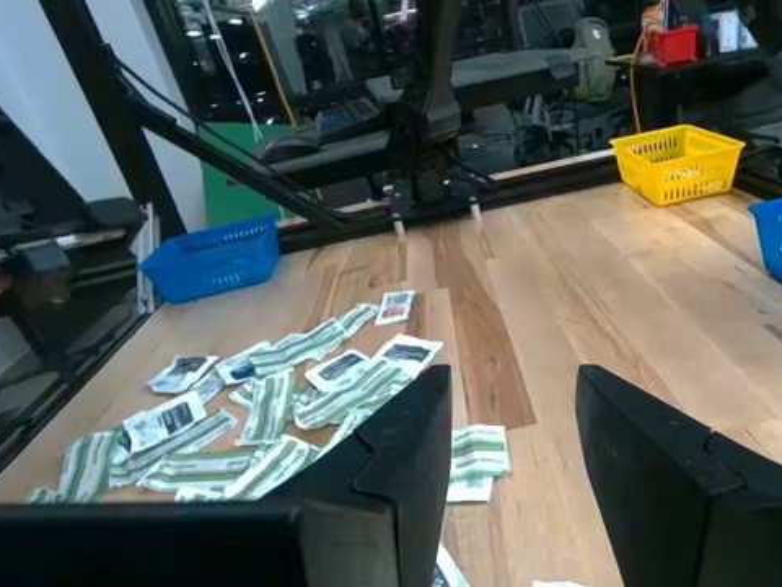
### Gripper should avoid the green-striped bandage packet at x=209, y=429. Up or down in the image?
up

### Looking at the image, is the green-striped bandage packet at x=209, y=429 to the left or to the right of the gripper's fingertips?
left

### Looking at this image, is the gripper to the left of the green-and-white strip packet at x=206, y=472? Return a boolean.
false

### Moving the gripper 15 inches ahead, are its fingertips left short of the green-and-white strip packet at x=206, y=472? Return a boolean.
false

